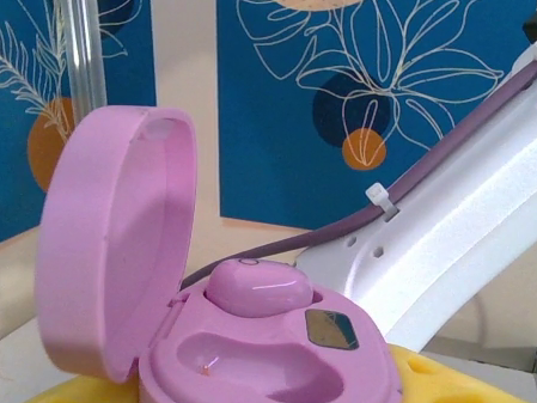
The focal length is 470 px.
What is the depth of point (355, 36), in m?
0.626
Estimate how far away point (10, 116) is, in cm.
66.9
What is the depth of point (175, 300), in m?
0.087
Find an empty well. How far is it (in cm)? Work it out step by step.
Location: (263, 365)
Edges: (180, 345), (343, 386)
Size in pixels = √((343 - 180)² + (386 - 345)²) = 168 px
Physical size ≈ 2.5 cm
Depth = focal length · physical size / size in pixels = 470 · 2.5 / 168 = 7.0 cm
